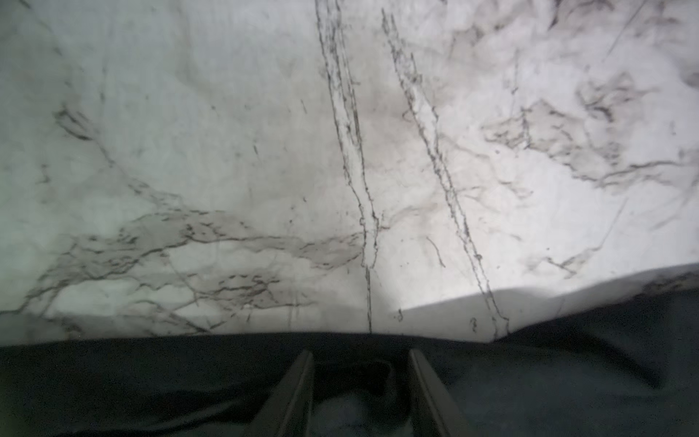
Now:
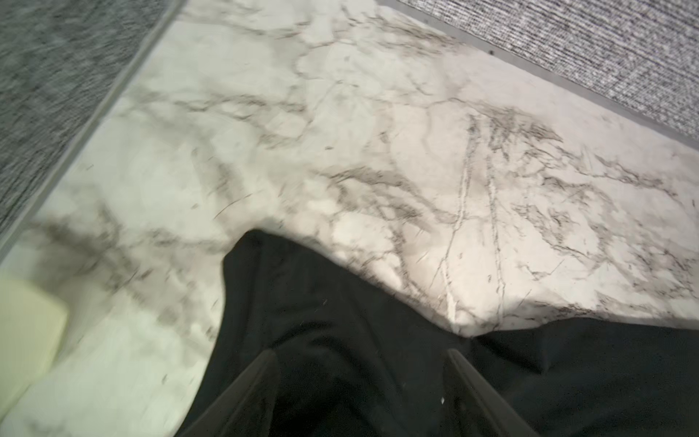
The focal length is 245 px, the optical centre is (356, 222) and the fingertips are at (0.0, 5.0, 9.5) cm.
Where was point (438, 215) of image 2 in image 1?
[318, 254]
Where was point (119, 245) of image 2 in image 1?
out of view
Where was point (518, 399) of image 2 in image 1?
out of view
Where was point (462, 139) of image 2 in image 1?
[294, 5]
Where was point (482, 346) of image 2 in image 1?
out of view
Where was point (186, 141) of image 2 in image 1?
out of view
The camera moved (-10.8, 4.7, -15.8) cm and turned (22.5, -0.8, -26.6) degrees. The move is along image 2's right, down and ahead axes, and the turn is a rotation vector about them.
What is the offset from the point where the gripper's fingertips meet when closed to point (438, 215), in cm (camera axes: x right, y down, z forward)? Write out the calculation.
In image 1: (318, 254)
Lens distortion: small
Corrected for the turn = (318, 254) rotated by (-22.5, 0.8, 26.6) degrees = (282, 335)
Parallax in x = 282 − 438 = -156 px
Pixels from centre = 282 − 356 = -74 px
Depth = (focal length × move right − pixels from centre × move ahead) / parallax = (245 × (-10.8) − (-74) × (-15.8)) / (-156) = (-2646 − 1169.2) / (-156) = -3815.2 / (-156) = 24.5 cm
Right of the camera = (x − centre x) × depth / focal length = (438 − 356) × 24.5 / 245 = 8.2 cm
Down from the camera = (y − centre y) × depth / focal length = (215 − 222) × 24.5 / 245 = -0.7 cm
From the fingertips = (right, down, depth) − fingertips = (8.2, -0.7, 24.5) − (0.0, 5.0, 9.5) = (8.2, -5.7, 15.0) cm
Between the fingers? no
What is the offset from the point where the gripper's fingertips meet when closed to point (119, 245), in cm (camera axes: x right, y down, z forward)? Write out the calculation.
In image 1: out of view, so can't triangulate
Depth by eye ≈ 21.2 cm
Right of the camera ≈ -20.7 cm
Down from the camera ≈ 1.9 cm
From the fingertips = (right, down, depth) − fingertips = (-20.7, 1.9, 21.2) − (0.0, 5.0, 9.5) = (-20.7, -3.1, 11.7) cm
Between the fingers? no
